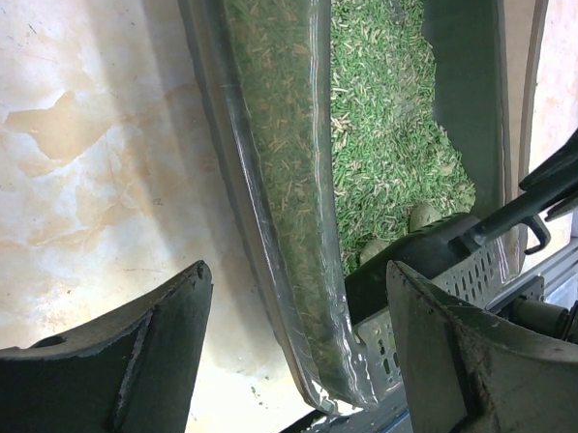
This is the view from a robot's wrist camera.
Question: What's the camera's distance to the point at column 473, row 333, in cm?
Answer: 8 centimeters

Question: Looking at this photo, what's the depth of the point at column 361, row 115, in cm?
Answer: 27 centimeters

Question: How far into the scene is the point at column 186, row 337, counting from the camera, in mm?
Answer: 115 millimeters

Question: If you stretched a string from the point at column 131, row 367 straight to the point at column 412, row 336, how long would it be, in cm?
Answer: 8 centimeters

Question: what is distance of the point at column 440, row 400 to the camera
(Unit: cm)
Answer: 9 centimeters

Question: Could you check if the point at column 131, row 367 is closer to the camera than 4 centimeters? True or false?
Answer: false

